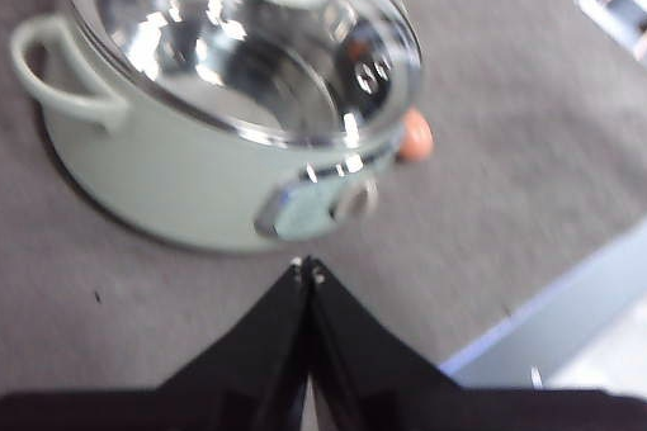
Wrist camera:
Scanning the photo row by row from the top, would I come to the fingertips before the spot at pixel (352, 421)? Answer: Yes
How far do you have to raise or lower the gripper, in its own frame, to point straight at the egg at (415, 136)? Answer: Down: 0.094 meters
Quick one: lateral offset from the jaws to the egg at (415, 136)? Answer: Right: 0.101 meters
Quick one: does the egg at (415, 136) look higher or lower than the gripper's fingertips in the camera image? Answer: Higher
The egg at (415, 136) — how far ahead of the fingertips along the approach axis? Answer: 0.401 meters
